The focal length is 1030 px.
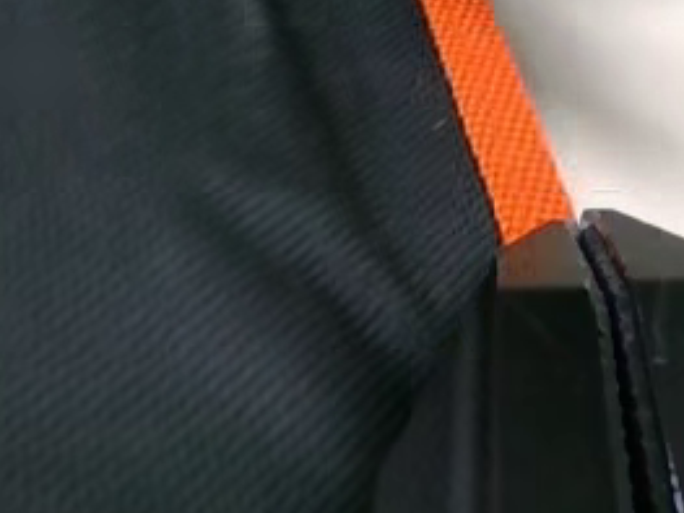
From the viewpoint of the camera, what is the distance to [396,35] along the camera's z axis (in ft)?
0.393

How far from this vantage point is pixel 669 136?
124 mm

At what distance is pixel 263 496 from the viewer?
0.273 ft

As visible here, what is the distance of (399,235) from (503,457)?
41 millimetres

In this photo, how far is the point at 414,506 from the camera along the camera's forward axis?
0.064 meters

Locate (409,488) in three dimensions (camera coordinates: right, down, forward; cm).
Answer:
(0.4, 1.4, 6.5)

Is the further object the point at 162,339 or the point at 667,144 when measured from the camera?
the point at 667,144

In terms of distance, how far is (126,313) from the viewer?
0.311 ft

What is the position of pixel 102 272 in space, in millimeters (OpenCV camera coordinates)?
(-21, 1, 98)

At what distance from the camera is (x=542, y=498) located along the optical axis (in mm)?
61

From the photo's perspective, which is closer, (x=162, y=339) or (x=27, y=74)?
(x=162, y=339)

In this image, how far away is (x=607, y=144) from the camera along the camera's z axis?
0.124 metres

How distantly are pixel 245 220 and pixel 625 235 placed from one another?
3.8 centimetres

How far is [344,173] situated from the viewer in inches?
4.24

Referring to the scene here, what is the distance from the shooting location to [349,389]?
8.9 centimetres

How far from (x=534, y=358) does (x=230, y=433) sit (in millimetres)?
29

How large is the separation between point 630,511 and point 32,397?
2.01 inches

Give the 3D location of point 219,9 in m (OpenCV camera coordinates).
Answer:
(-0.014, -0.029, 0.123)

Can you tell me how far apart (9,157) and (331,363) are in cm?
4.2
